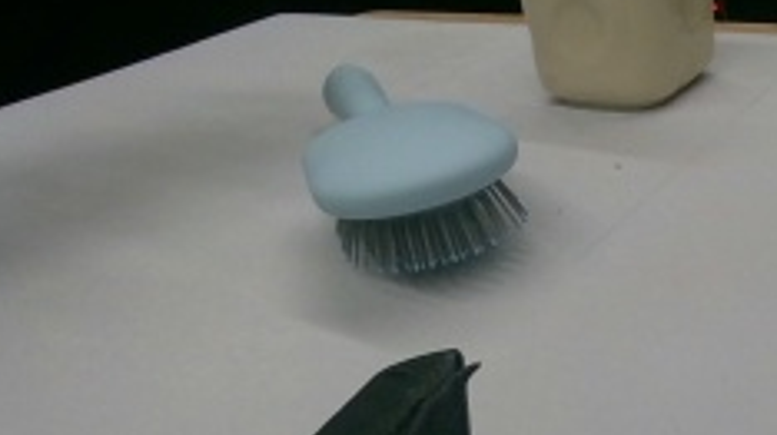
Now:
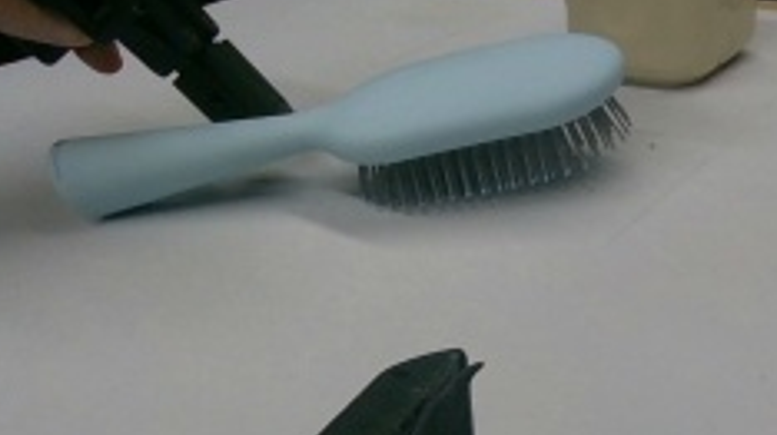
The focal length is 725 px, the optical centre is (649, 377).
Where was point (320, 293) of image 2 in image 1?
[299, 322]
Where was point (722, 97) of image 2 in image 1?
[685, 118]
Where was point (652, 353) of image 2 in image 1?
[620, 364]
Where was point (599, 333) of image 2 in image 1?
[569, 347]
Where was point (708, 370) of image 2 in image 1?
[674, 377]
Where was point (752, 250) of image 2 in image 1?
[715, 262]
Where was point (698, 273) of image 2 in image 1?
[664, 286]
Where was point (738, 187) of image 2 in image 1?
[702, 203]
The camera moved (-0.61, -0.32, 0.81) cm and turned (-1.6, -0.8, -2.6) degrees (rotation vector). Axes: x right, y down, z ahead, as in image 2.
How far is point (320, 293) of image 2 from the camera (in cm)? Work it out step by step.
Same point in image 1: (299, 322)
Lens distortion: small
Without the rotation = (299, 322) rotated by (1.6, 0.8, 2.6) degrees = (314, 286)
Disparity in y = 286 - 293 = -7 px, too small to triangulate
Estimated depth ≈ 23.5 cm
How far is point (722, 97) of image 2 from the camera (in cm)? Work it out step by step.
Same point in image 1: (685, 118)
Lens distortion: small
Without the rotation = (685, 118) rotated by (1.6, 0.8, 2.6) degrees = (708, 97)
Disparity in x = 708 - 722 = -14 px
Pixels from centre = 708 - 649 = 59 px
Depth = (focal length * move right - pixels from centre * move ahead) / disparity = (725 * (-0.61) - 59 * 0.81) / (-14) = (-442.25 - 47.79) / (-14) = -490.04 / (-14) = 35.0 cm
